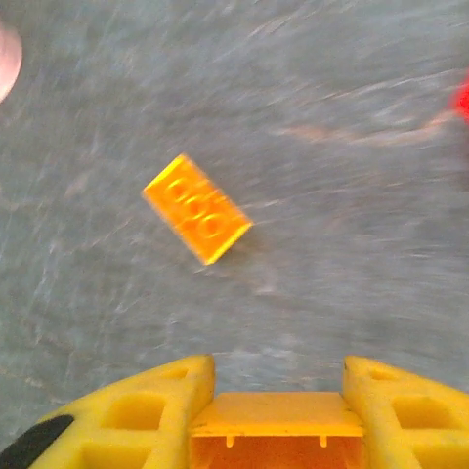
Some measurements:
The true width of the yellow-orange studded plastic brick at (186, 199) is 3.5 centimeters.
